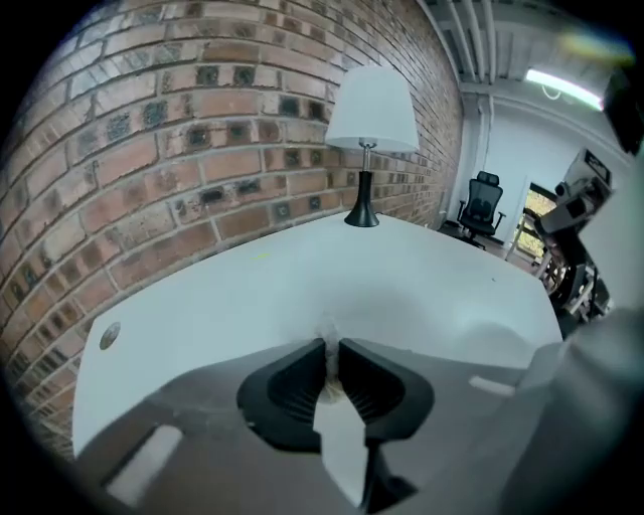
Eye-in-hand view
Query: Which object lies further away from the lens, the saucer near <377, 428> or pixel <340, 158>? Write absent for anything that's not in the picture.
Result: absent
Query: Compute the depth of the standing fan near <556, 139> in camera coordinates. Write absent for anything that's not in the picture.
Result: absent
